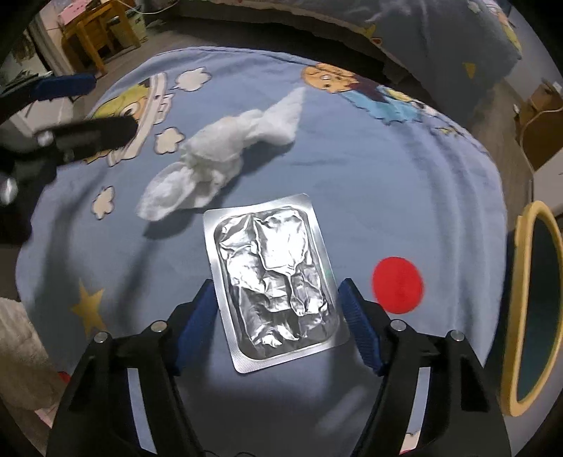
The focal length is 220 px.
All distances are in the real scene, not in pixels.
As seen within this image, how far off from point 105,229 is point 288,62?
0.797 feet

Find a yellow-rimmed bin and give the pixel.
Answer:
[519,299]

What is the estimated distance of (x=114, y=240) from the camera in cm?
13.2

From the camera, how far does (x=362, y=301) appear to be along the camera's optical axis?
0.304 feet

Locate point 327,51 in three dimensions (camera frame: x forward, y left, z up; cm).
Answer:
(55.7, -17.3, 63.7)

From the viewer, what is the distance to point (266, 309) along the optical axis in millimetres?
114

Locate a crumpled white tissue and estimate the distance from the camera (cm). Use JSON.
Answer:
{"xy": [225, 148], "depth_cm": 12.1}

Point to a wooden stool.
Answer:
[95, 35]

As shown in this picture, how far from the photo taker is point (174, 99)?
175 mm

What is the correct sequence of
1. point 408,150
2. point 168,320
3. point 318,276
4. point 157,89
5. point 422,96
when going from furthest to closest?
1. point 422,96
2. point 157,89
3. point 408,150
4. point 318,276
5. point 168,320

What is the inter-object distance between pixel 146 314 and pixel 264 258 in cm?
8.9

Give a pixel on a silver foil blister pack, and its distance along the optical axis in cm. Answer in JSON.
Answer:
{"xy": [274, 274], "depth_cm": 12.1}

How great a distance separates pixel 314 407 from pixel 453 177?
201 millimetres

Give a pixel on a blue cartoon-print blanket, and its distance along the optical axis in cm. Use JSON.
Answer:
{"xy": [387, 158], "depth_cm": 14.7}

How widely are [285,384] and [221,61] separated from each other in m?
0.30

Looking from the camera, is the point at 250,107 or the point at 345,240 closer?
the point at 345,240

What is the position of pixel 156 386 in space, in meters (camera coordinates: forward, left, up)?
(0.044, 0.037, -0.047)

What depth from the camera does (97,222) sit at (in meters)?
0.14

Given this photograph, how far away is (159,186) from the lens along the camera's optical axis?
12.5cm

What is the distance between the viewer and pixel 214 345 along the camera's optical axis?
0.361ft

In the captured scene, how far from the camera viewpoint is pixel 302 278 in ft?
0.40

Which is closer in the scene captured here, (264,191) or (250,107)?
(264,191)
